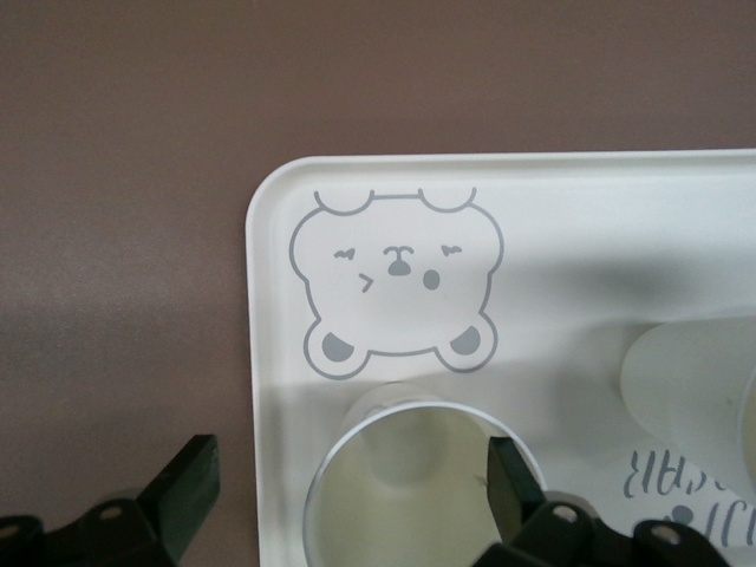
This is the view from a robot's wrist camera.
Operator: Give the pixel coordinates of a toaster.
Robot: I can't spot any toaster.
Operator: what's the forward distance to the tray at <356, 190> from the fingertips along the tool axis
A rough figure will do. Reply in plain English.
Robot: The along-axis distance from the fingertips to the tray at <356, 190> works out to 7cm.
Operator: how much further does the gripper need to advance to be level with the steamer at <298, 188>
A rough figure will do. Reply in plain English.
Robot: I can't spot any steamer.
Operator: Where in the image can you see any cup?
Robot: <402, 502>
